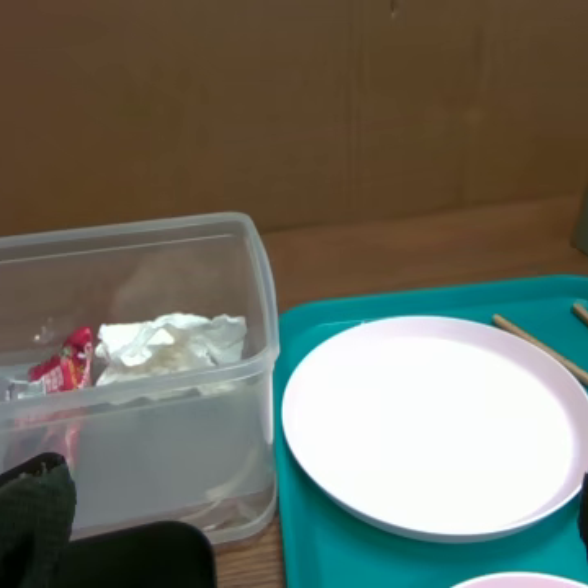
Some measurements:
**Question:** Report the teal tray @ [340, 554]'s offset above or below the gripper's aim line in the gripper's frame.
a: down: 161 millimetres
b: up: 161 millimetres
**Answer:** a: down: 161 millimetres

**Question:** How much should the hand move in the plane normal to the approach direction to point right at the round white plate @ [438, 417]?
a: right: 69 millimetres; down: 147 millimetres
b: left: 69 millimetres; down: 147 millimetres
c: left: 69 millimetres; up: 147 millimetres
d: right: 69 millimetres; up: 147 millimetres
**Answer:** a: right: 69 millimetres; down: 147 millimetres

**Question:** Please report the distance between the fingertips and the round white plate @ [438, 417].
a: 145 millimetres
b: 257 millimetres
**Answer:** b: 257 millimetres

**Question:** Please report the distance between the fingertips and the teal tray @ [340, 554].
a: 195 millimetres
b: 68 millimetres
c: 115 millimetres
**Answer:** a: 195 millimetres

